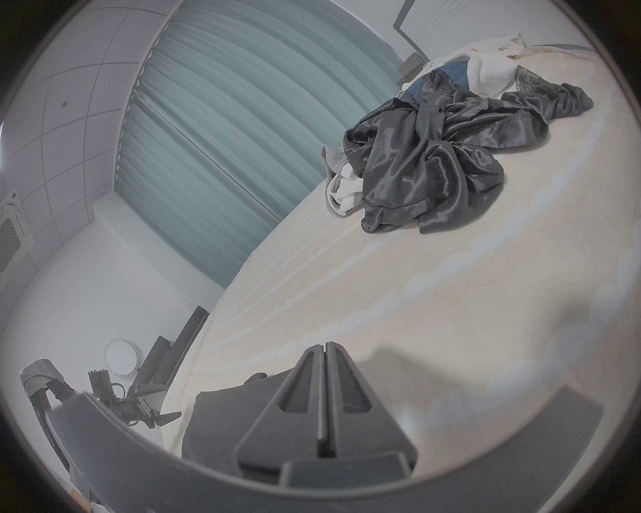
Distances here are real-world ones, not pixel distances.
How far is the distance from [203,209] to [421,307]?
2.093 meters

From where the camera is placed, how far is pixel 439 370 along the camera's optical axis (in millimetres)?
67

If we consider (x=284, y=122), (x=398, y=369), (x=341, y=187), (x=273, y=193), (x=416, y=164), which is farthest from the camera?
(x=273, y=193)

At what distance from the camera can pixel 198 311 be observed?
6.674 feet

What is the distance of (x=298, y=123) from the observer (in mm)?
1135

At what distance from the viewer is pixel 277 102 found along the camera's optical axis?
1.035 metres

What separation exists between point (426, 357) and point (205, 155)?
6.416 feet

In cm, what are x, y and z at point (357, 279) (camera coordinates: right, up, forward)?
(3.6, -2.1, 16.8)

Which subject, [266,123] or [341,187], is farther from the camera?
[266,123]

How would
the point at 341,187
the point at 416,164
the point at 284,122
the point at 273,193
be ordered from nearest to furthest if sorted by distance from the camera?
1. the point at 416,164
2. the point at 341,187
3. the point at 284,122
4. the point at 273,193

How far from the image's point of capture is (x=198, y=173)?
139.4 centimetres

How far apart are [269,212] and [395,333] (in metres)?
1.687

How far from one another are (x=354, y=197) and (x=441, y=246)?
0.178 meters

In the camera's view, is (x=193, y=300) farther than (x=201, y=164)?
Yes

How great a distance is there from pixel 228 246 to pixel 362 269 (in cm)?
203.0

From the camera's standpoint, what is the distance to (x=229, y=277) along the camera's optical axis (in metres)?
2.135

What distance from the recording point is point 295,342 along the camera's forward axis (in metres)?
0.173

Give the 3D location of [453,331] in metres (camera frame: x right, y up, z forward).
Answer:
(0.070, -0.039, 0.074)

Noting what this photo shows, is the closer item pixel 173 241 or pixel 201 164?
pixel 201 164

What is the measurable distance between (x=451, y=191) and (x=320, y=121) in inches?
55.94

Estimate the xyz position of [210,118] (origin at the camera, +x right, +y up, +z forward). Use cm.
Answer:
(-95.9, 121.6, 109.4)

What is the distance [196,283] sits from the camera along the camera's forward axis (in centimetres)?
217.4

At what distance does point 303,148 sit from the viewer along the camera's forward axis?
1256mm
